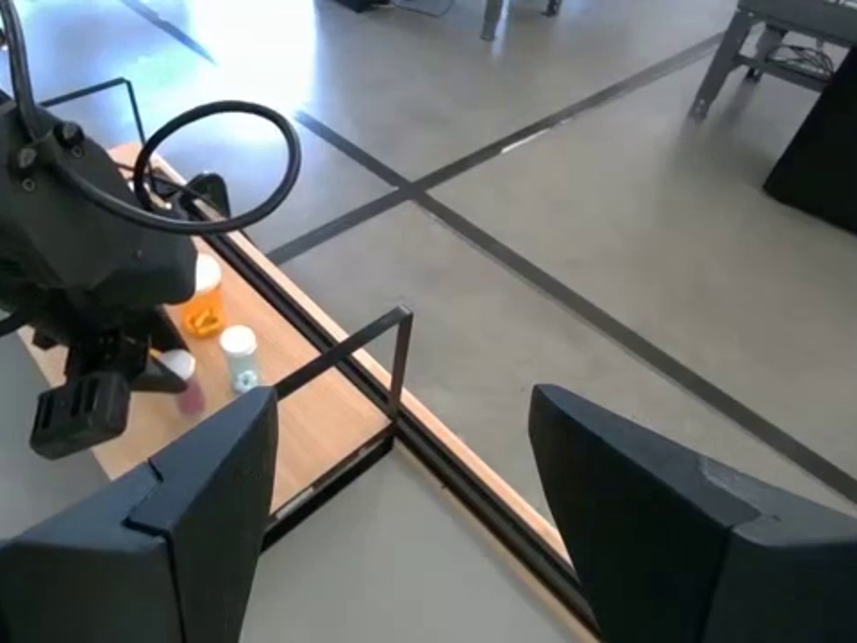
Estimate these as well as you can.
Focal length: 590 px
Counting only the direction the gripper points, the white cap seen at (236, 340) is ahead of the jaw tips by 31.5 cm.
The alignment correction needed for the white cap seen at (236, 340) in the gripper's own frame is 10.8 cm to the left and 11.2 cm down.
